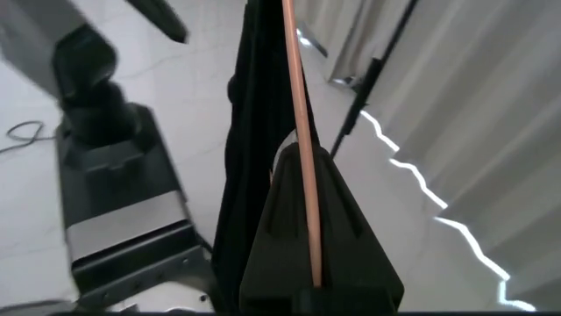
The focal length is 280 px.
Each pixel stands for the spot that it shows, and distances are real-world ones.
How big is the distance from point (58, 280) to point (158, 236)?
0.786m

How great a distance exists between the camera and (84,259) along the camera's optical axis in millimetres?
334

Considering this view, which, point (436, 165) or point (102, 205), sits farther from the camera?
point (436, 165)

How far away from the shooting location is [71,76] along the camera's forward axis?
1.142 feet

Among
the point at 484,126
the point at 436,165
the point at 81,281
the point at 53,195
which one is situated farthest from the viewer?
the point at 436,165

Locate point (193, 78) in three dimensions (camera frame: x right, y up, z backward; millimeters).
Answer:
(-551, 513, -1831)

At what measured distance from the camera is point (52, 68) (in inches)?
13.34

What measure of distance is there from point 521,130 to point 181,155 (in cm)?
151.1

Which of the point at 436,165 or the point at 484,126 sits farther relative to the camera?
the point at 436,165

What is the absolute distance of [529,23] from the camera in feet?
3.477

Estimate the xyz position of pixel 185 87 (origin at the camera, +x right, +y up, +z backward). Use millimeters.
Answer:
(-580, 439, -1765)

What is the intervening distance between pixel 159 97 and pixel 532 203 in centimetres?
190.1

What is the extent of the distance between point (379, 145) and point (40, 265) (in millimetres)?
1695

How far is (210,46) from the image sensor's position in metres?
2.123

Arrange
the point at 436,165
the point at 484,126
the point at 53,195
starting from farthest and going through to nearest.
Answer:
the point at 436,165 → the point at 484,126 → the point at 53,195

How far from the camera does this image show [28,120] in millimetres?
1220

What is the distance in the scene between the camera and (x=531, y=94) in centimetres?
109.0

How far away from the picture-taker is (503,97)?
3.865 feet

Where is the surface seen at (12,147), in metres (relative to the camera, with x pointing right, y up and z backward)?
(-1.082, 0.043, -1.135)

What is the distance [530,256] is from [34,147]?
7.014 ft

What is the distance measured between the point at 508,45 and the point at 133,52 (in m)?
2.108

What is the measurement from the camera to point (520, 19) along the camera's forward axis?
1081 millimetres

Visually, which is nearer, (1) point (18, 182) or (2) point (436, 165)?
(1) point (18, 182)
